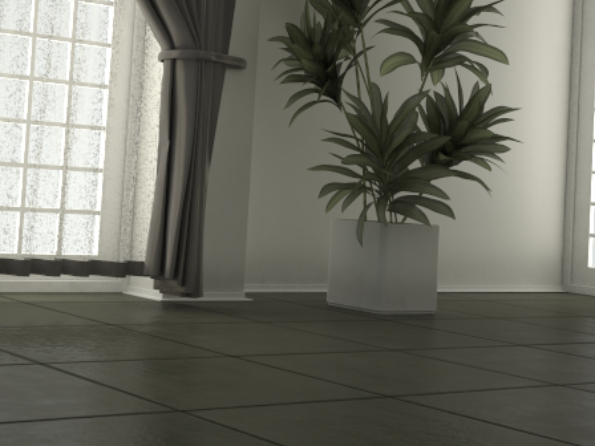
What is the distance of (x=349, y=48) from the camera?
199 inches

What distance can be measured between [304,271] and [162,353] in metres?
2.33

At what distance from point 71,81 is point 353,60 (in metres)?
1.30

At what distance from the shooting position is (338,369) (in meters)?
3.14

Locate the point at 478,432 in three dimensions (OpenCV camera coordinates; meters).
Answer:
(0.36, 0.41, 2.45)

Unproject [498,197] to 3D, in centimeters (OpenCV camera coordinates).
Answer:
(104, -14, 630)

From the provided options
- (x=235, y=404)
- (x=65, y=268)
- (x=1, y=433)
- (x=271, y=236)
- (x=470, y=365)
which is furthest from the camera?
(x=271, y=236)

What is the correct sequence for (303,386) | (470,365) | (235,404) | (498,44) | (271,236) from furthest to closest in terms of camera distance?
1. (498,44)
2. (271,236)
3. (470,365)
4. (303,386)
5. (235,404)

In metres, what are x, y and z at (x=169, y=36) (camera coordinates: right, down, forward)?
(-0.46, -0.68, 4.23)

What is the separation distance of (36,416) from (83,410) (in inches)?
4.5

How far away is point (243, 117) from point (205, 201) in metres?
0.48

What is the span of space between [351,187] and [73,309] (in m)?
1.30

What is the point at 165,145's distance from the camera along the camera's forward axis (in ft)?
14.0

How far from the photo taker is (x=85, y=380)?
2655 millimetres

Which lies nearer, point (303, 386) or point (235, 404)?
point (235, 404)

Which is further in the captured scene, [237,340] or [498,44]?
[498,44]

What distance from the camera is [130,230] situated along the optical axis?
14.6 feet

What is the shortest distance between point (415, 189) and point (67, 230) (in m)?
1.35

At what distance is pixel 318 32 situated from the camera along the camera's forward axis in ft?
16.2

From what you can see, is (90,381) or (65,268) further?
(65,268)

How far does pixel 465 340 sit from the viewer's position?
4.02 metres

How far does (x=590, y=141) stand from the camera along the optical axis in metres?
6.56

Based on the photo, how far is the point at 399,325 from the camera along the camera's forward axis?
4.31m
